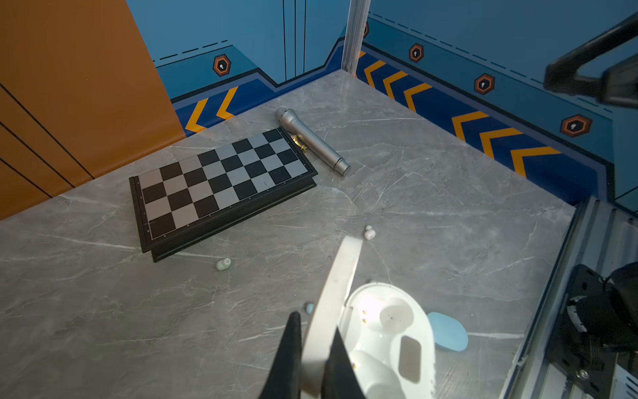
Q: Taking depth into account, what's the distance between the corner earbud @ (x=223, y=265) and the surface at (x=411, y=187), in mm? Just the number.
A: 403
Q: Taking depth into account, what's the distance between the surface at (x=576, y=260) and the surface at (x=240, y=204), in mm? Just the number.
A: 626
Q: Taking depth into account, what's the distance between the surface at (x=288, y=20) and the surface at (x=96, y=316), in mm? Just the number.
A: 683
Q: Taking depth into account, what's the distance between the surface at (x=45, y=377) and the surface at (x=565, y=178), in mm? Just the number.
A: 1001
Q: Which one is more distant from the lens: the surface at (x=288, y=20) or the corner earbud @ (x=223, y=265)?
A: surface at (x=288, y=20)
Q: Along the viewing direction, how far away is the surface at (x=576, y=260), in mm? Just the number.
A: 442
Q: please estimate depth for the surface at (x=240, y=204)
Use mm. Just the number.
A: 399
